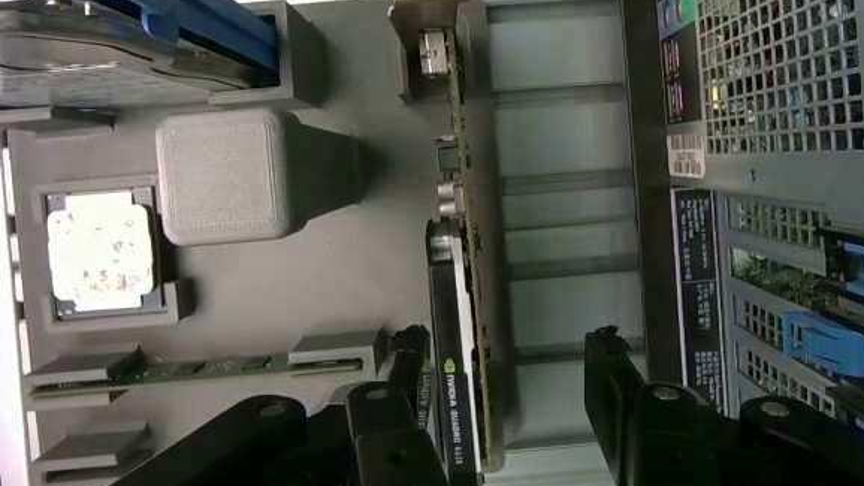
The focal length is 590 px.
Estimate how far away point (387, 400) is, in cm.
10.1
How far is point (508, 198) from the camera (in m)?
0.274
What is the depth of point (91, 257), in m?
0.247
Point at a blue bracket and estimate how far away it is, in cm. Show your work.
Location: (815, 340)
Edge pixels: (820, 365), (835, 322)
Size in the image = √((835 − 820)² + (365 − 322)²) = 46 px
True size ≈ 1.1 cm
Distance from the camera = focal length × true size / size in the image = 590 × 1.1 / 46 = 14.1 cm
